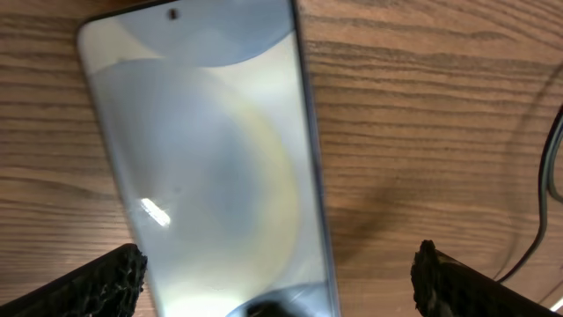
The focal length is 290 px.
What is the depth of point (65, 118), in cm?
13.0
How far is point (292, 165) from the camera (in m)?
0.17
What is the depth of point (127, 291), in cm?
8.7
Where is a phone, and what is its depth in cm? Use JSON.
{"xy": [194, 62], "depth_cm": 13.0}
